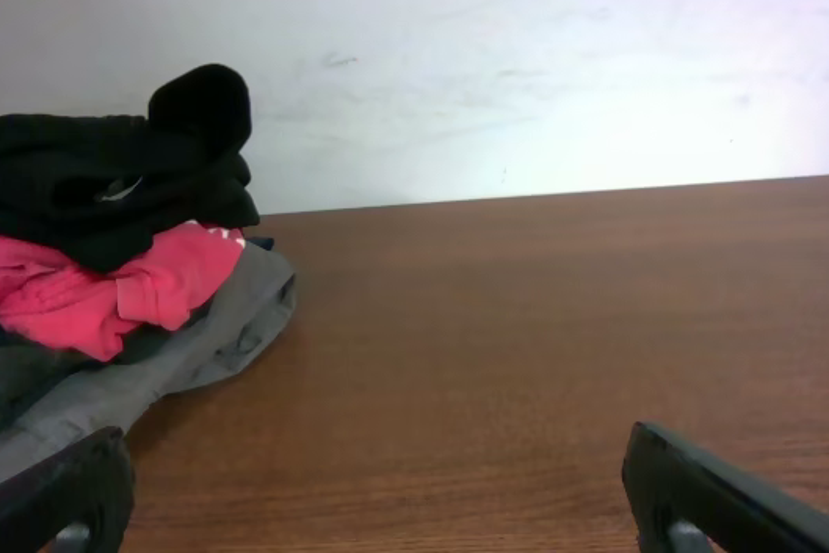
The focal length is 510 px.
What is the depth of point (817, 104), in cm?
57.1
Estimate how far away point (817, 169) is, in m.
0.610
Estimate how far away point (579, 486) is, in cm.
27.5
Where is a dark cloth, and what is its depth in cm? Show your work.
Pixel: (69, 184)
Edges: (53, 115), (80, 264)
Size in the image = √((80 − 53)² + (264 − 115)²) = 151 px
Physical size ≈ 9.6 cm
Depth = focal length × physical size / size in the image = 510 × 9.6 / 151 = 32.4 cm
